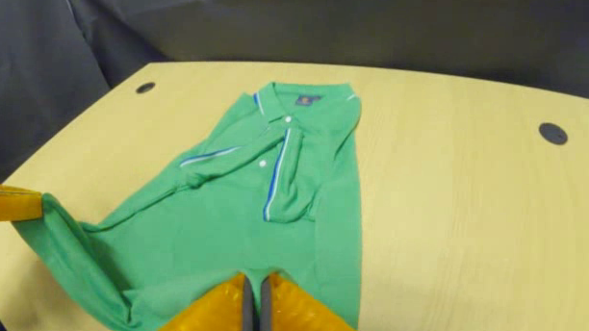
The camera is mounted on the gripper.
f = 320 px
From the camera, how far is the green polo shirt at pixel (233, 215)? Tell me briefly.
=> Depth: 0.347 meters.
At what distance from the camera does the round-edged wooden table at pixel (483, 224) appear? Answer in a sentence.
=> The depth is 0.284 meters.
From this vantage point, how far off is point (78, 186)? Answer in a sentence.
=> The depth is 0.426 meters.
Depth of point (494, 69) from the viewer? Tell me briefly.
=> Roughly 0.465 meters.
